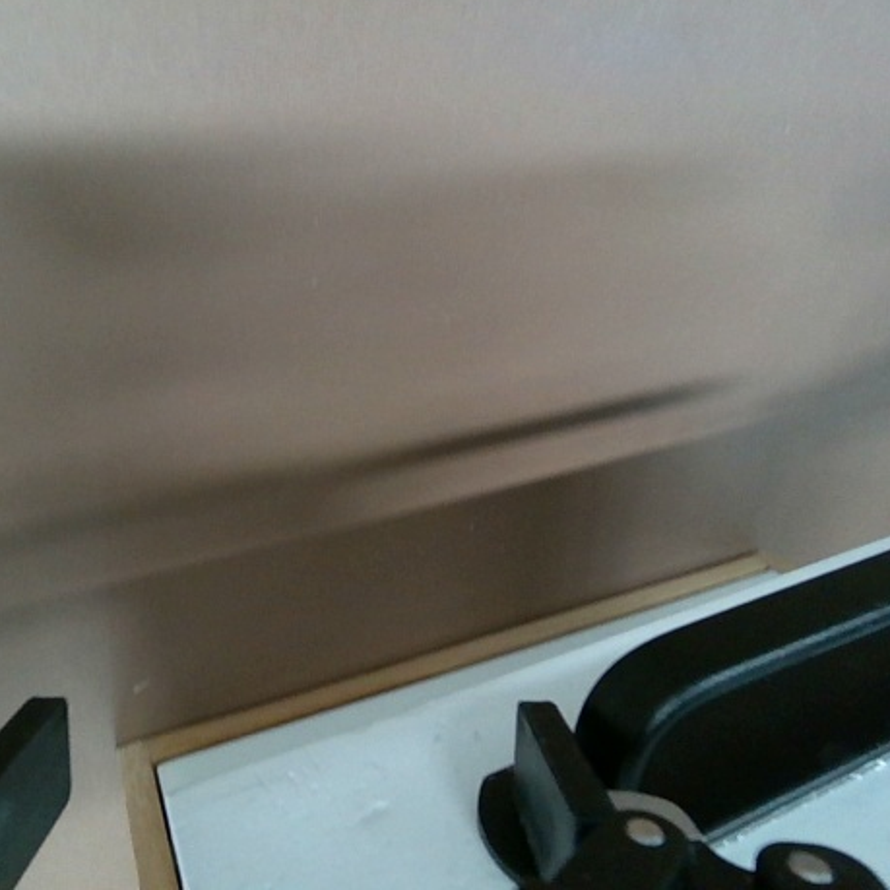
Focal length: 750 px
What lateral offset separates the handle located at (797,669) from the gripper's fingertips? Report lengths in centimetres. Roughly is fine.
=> 12 centimetres right to line up with the handle located at (797,669).
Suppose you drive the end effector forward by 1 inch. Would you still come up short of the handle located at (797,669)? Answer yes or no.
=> no
